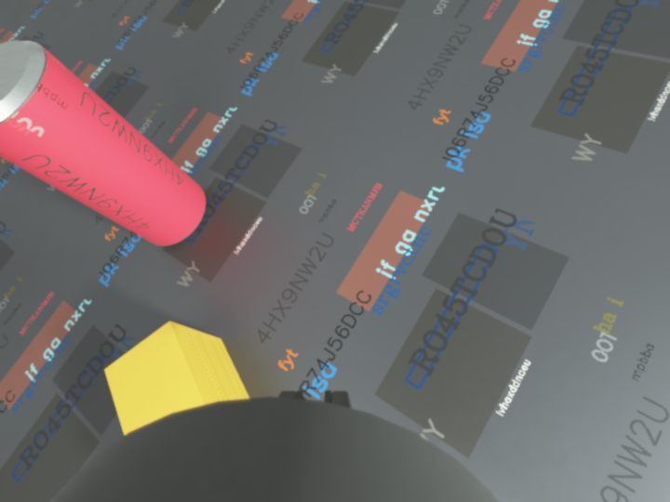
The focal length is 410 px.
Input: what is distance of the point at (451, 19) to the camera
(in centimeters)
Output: 29.5 centimeters.
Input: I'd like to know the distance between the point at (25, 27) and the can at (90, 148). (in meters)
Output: 0.425 meters.
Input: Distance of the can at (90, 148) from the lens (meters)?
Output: 0.204 meters.
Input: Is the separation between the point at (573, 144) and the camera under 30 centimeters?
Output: Yep.
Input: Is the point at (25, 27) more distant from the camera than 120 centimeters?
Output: Nope.
